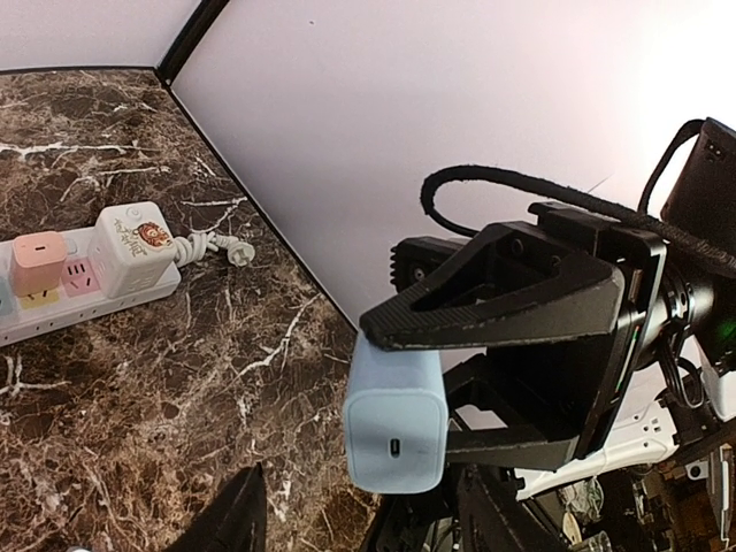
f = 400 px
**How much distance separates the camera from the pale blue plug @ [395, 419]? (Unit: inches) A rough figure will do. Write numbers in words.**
Four inches

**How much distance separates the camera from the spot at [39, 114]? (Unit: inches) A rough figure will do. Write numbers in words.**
Thirteen inches

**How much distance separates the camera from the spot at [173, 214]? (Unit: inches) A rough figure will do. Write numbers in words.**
Seventeen inches

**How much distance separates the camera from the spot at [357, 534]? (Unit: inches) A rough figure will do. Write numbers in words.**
Fourteen inches

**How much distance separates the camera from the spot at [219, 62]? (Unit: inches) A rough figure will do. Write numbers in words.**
Twenty-three inches

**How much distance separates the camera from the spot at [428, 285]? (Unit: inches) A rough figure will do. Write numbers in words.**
Five inches

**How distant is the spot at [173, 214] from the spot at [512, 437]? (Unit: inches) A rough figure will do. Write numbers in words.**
Seventeen inches

